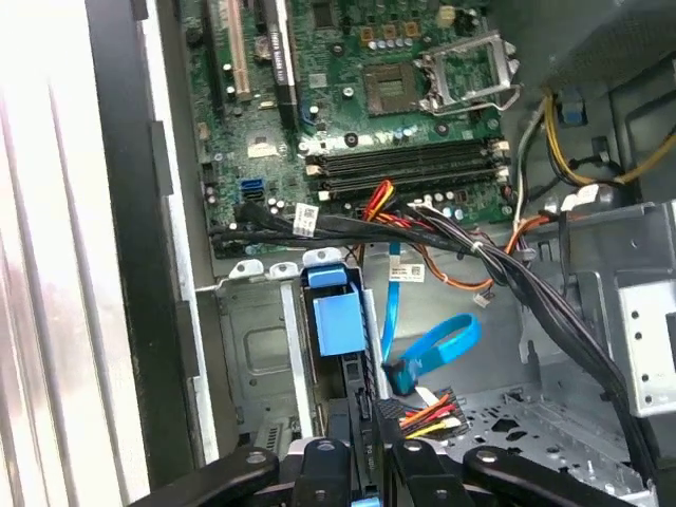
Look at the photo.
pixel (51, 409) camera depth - 12.9 in
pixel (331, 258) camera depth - 7.4 in
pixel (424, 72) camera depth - 13.3 in
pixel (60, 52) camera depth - 13.2 in
